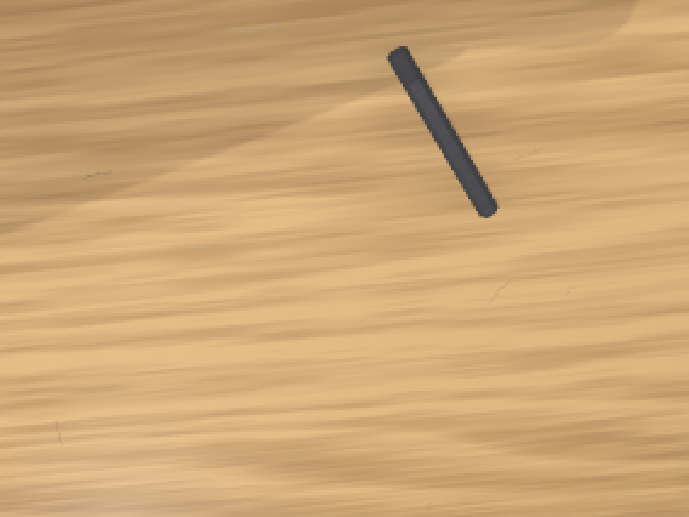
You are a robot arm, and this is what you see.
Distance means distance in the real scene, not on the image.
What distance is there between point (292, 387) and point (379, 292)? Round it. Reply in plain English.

~5 cm

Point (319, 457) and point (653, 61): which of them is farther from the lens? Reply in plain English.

That's point (319, 457).

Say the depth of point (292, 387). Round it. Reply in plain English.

It's roughly 39 cm from the lens.

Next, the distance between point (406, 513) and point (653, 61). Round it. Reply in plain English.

Around 18 cm.

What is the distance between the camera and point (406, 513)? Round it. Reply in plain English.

The camera is 41 cm from point (406, 513).

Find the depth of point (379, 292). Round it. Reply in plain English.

Looks like 37 cm.

